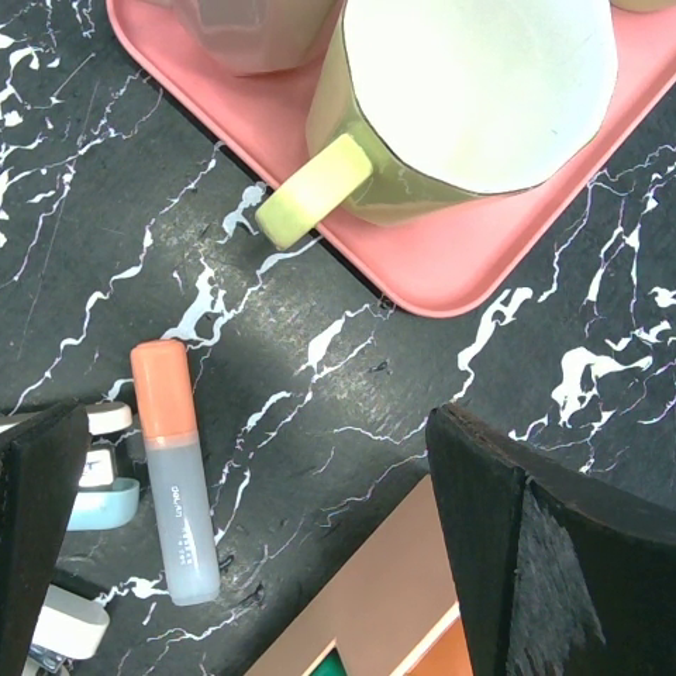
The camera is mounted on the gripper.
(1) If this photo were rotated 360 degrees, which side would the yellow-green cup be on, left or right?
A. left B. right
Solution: B
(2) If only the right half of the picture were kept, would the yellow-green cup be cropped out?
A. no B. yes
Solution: A
